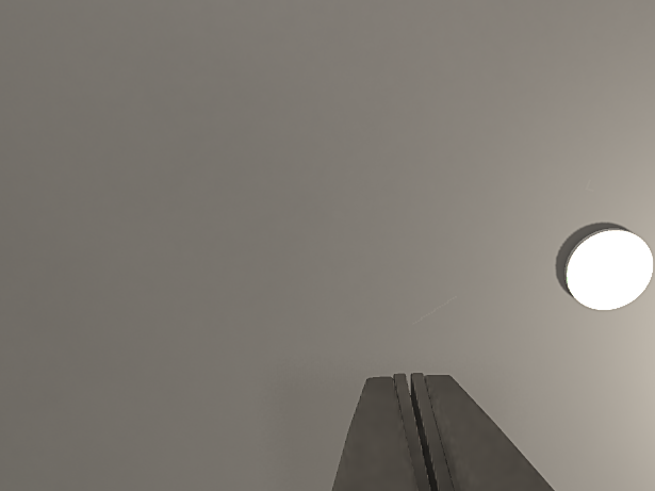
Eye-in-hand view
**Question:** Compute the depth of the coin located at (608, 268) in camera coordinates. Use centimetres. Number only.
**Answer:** 19.2

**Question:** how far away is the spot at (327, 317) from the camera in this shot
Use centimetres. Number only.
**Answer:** 20.1

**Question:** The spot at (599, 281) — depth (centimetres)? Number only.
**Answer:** 19.3

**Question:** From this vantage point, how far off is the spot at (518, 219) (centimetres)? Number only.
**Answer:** 18.9

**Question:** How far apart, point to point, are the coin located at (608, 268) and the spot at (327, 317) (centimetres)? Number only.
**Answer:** 8.4

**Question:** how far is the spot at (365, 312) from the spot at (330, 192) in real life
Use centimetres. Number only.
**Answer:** 3.9

